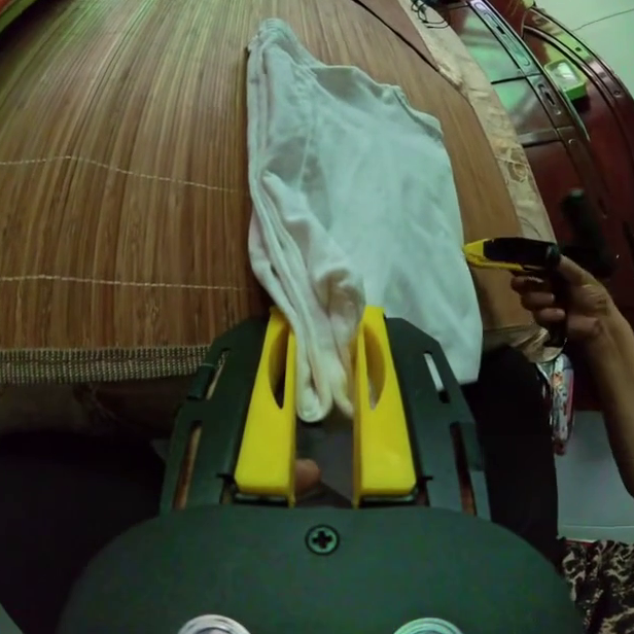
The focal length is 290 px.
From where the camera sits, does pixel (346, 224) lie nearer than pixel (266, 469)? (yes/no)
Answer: no
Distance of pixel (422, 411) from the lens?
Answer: 7.8 cm
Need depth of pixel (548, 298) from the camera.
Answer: 29.3 cm
